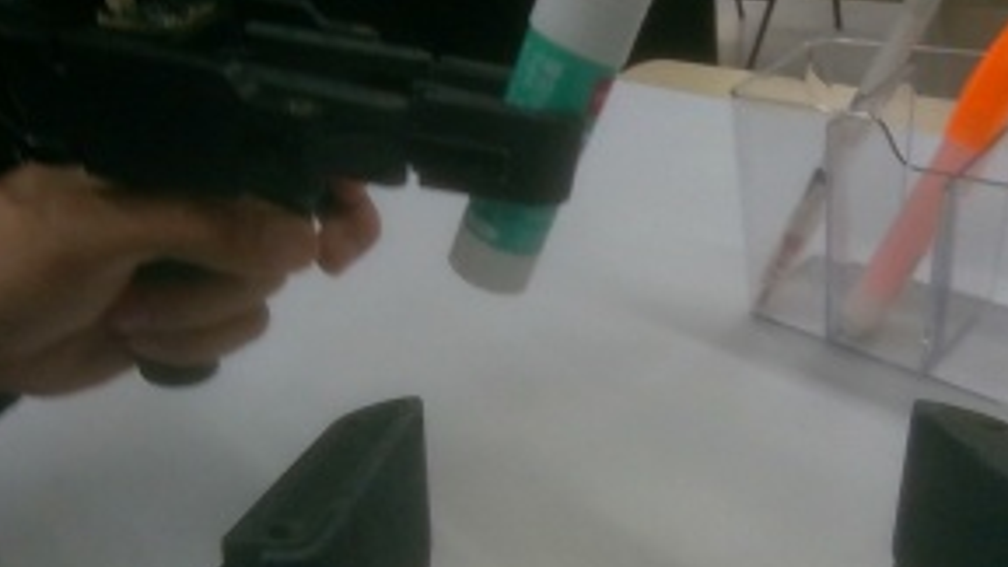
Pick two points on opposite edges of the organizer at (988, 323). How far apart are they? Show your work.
Real size ~ 11.5 cm
Edges: (870, 355), (965, 51)
Apparent size = sqrt((965 - 870)**2 + (355 - 51)**2) = 318 px
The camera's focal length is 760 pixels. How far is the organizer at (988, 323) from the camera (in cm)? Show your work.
Distance from the camera = focal length * real size / apparent size = 760 * 11.5 / 318 = 27.5 cm
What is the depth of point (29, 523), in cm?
32.4
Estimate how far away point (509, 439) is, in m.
0.31
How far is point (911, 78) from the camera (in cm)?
28.3
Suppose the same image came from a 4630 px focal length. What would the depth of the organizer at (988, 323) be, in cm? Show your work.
Distance from the camera = focal length * real size / apparent size = 4630 * 11.5 / 318 = 167.4 cm
